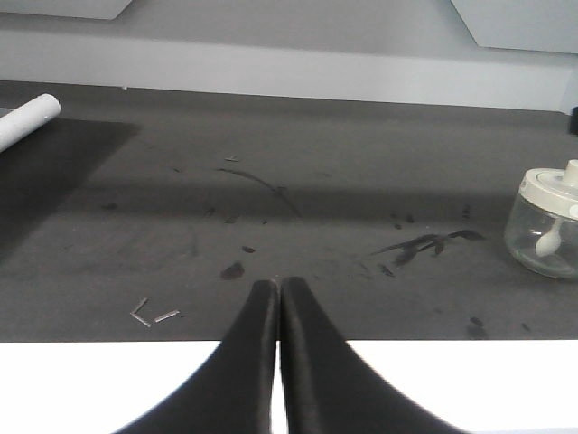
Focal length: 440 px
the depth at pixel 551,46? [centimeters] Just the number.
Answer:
94.1
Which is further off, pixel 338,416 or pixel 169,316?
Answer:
pixel 169,316
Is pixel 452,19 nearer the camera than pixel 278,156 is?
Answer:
No.
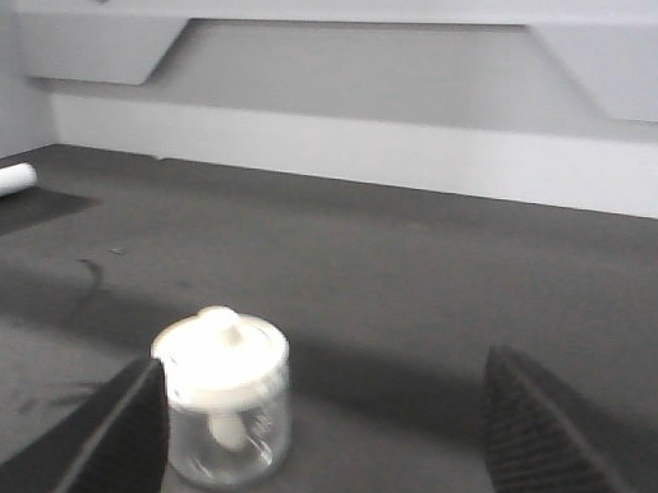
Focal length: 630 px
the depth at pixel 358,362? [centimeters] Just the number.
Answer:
52.4
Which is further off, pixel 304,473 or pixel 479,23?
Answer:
pixel 479,23
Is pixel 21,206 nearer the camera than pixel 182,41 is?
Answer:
Yes.
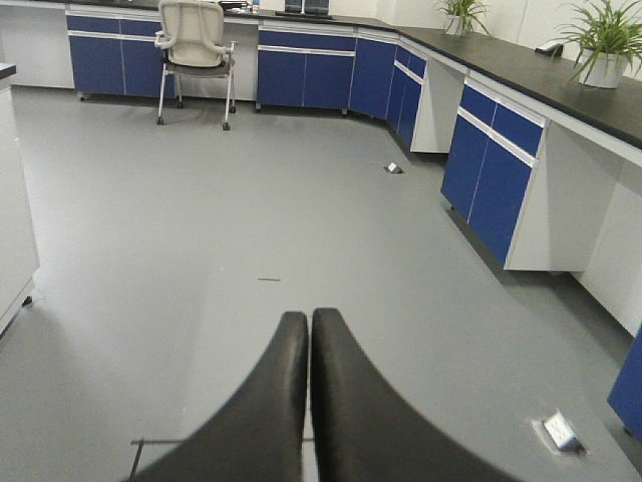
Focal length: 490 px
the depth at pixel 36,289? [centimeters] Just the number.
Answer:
170.8
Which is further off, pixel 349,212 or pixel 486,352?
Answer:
pixel 349,212
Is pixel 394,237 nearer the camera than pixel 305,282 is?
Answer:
No.
